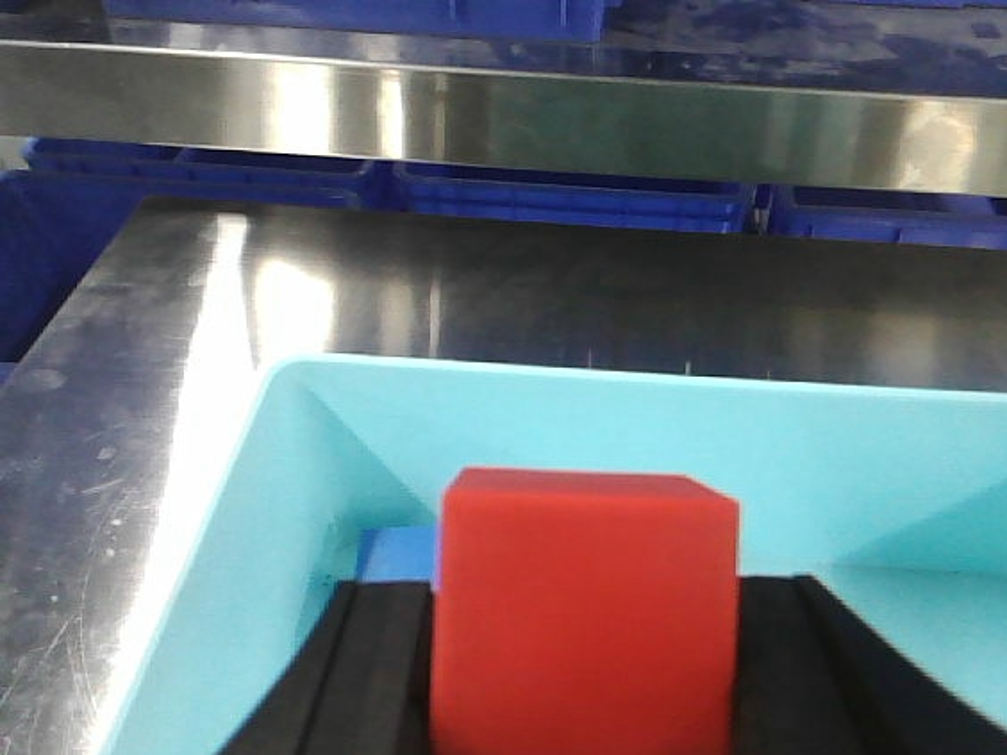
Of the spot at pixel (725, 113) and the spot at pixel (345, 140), the spot at pixel (345, 140) is lower.
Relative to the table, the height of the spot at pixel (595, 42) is 96 mm.
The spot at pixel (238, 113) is 68 mm above the table.
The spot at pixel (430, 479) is 39 mm above the table.
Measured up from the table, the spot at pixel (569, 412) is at 82 mm.
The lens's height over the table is 326 mm.
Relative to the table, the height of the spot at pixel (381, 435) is 64 mm.
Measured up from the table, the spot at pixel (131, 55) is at 99 mm.
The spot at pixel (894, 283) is 0 mm above the table.
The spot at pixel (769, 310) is 0 mm above the table.
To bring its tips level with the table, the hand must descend 219 mm.
